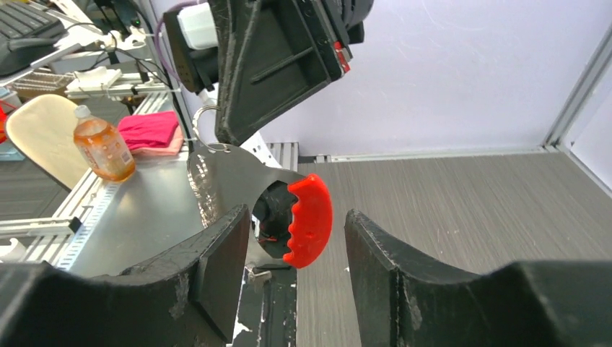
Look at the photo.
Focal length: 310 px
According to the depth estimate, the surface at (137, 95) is 122.4 cm from the camera.
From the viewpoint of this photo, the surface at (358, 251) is 11.3 cm away.
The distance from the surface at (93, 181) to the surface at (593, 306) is 98.9 cm.
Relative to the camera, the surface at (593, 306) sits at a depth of 3.2 cm.
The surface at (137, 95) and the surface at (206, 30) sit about 96.6 cm from each other.
